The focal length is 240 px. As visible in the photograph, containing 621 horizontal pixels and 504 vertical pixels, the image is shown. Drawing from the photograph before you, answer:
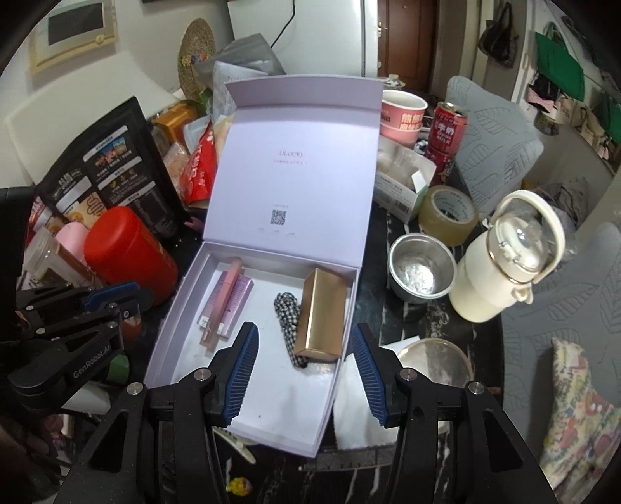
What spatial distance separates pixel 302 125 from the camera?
28.7 cm

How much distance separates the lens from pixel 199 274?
317 millimetres

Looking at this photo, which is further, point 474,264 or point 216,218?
point 216,218

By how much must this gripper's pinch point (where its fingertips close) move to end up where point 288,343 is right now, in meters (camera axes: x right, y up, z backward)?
(-0.021, -0.058, -0.145)

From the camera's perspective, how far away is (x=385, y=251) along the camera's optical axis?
35.4cm

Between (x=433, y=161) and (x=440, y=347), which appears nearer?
(x=440, y=347)

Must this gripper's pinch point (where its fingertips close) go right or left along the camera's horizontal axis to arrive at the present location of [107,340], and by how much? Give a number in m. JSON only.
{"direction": "left", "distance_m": 0.111}

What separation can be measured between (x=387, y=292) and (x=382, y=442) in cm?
20.2

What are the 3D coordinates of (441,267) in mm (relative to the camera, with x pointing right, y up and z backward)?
(190, -5, -298)

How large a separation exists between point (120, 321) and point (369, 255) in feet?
1.063

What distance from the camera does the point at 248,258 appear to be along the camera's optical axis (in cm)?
32.8

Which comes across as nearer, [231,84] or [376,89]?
[376,89]

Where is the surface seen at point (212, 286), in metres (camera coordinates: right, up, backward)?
(-0.140, -0.034, -0.341)

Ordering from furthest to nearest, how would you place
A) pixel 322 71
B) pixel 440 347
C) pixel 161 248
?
pixel 322 71 > pixel 161 248 > pixel 440 347

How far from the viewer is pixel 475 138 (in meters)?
0.429

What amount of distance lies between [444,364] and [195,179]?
407 millimetres

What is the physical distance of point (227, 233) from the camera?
31.0cm

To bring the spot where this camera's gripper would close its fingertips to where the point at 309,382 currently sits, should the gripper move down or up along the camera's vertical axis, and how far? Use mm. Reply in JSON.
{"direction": "down", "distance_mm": 106}

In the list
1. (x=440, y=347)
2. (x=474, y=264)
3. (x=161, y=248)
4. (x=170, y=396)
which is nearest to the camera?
(x=170, y=396)

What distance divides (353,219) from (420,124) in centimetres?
22.5

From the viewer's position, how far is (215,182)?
0.314m

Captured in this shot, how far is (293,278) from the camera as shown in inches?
13.27

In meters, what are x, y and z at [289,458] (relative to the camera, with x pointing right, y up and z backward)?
(-0.019, -0.232, -0.215)

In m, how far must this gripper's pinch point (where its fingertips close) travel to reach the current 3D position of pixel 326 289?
0.151

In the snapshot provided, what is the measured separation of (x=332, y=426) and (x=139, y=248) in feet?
1.078

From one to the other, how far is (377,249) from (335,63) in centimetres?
72.3

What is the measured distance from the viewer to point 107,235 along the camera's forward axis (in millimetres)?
225
